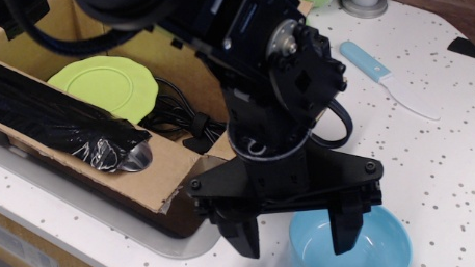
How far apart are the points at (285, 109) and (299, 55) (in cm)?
2.5
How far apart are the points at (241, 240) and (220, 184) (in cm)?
4.1
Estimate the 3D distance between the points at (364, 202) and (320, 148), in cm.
3.7
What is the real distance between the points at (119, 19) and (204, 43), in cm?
3.6
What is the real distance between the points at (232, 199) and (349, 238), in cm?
7.0
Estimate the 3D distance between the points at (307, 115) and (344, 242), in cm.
11.5
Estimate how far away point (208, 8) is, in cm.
20.8
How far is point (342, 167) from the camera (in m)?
0.326
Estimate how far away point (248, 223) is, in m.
0.365
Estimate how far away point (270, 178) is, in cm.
31.3
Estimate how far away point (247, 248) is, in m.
0.367
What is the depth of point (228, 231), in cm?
35.0
